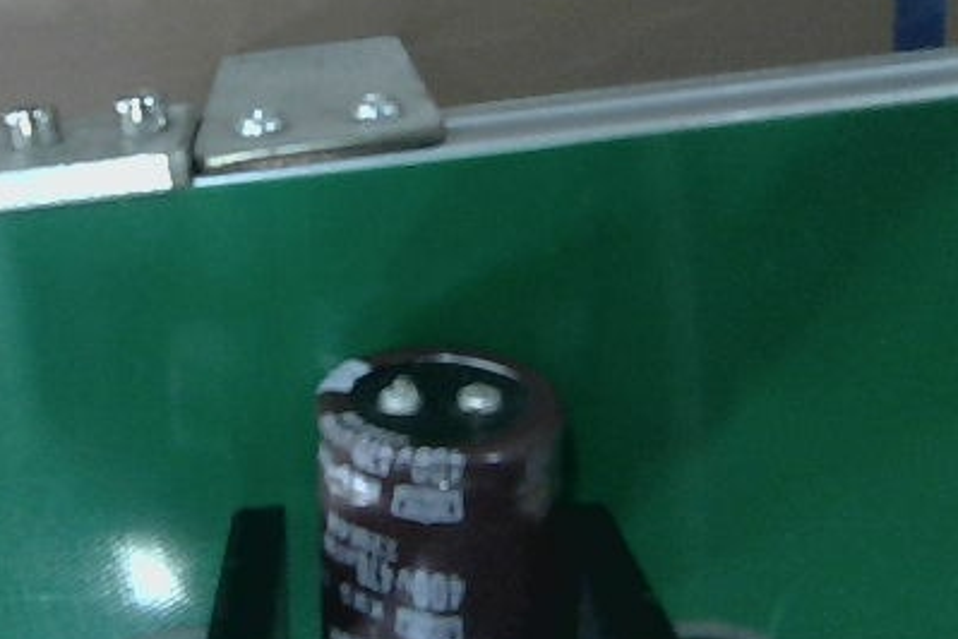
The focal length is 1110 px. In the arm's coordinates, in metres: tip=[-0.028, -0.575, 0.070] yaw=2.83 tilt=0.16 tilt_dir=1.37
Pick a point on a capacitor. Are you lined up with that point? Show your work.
Capacitor: pixel (438, 534)
Going straight down, the gripper lands at: (416, 573)
Error right in the picture ≈ 0.000 m
Error up in the picture ≈ 0.022 m
Picture right, in the arm's axes = (cos(yaw), sin(yaw)) = (cos(2.83), sin(2.83)) = (-0.952, 0.307)
Picture up, in the arm's axes = (-sin(yaw), cos(yaw)) = (-0.307, -0.952)
Move = error right × picture right + error up × picture up = 0.000 × (-0.952, 0.307) + 0.022 × (-0.307, -0.952) = (-0.007, -0.021) m
Target = tip + move = (-0.028, -0.575) + (-0.007, -0.021) = (-0.035, -0.596) m
Length of the move = √((-0.007)² + (-0.021)²) = 0.022 m
Lined up (within 0.02 m)? 0.022 ≥ 0.02, so no
